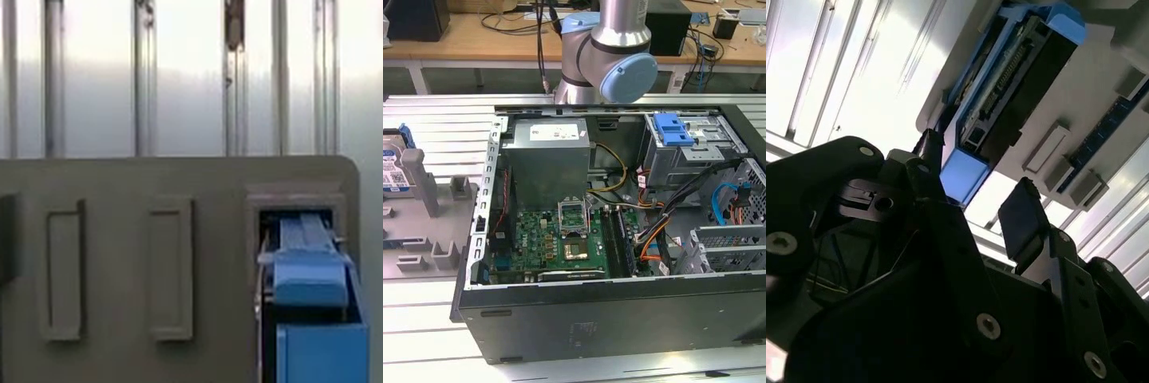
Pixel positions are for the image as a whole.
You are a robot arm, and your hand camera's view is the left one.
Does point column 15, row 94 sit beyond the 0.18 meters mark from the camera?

yes

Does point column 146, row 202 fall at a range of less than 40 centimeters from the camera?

yes

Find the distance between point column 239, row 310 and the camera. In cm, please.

The camera is 31.9 centimeters from point column 239, row 310.

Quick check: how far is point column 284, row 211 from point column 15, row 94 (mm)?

Roughly 135 millimeters in a straight line.

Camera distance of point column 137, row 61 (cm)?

32.9 centimeters.

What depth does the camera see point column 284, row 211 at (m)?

I'd say 0.282 meters.

